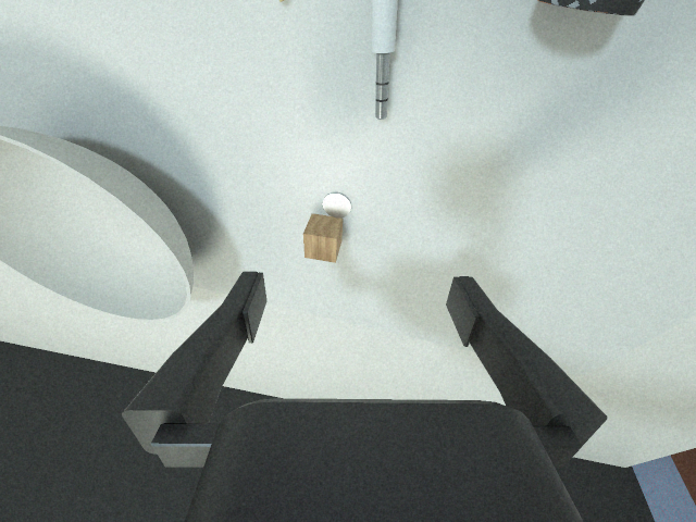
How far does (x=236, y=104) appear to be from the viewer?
0.17 m

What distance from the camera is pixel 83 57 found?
0.557 ft

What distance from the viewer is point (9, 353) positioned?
0.55m

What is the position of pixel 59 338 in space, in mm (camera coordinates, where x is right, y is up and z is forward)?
(-487, -131, 503)

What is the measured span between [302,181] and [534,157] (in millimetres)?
139

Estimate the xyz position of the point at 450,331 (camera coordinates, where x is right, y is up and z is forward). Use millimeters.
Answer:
(101, -69, 294)

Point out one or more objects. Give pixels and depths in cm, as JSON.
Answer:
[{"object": "plug", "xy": [383, 49], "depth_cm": 13.4}, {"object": "cube", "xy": [323, 237], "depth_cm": 20.3}, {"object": "bowl", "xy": [89, 230], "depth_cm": 26.9}, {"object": "coin", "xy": [337, 204], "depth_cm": 20.9}]

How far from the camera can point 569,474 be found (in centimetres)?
46.2

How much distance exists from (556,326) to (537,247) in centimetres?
10.1

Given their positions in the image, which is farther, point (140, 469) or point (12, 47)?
point (140, 469)

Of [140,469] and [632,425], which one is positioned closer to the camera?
[632,425]

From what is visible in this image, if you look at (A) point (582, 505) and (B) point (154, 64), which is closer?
(B) point (154, 64)

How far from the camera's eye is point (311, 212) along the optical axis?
0.22 meters

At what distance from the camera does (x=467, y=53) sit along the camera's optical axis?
0.455 ft

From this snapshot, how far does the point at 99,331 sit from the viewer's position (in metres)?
0.45

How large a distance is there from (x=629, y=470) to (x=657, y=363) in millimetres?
343

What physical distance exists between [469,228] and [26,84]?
0.30 meters

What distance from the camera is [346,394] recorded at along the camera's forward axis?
0.46 metres
